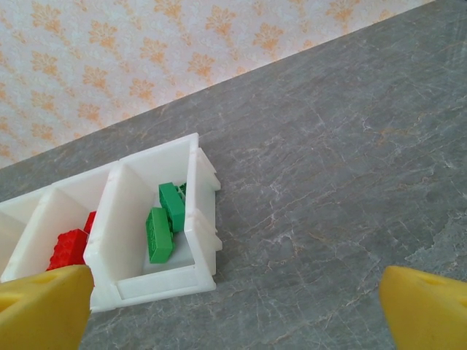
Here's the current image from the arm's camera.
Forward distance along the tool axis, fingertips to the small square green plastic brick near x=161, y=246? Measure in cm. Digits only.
18.8
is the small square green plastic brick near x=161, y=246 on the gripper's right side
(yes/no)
no
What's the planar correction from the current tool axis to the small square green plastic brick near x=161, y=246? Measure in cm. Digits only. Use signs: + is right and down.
(-8.6, 14.6)
